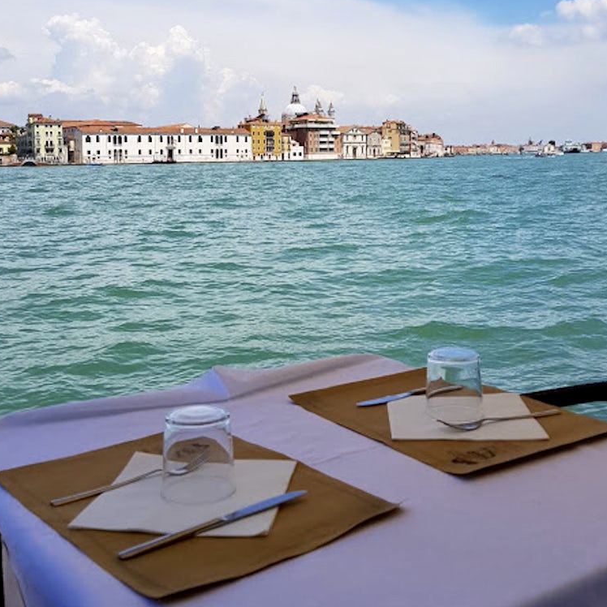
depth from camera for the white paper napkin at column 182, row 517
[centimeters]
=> about 115 centimeters
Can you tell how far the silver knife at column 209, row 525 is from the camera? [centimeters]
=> about 113 centimeters
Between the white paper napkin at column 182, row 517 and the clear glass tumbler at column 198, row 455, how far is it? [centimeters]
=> about 7 centimeters
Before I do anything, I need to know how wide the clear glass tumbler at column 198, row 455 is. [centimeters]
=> about 8 centimeters
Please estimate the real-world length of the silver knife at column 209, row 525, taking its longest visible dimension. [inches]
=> about 8 inches
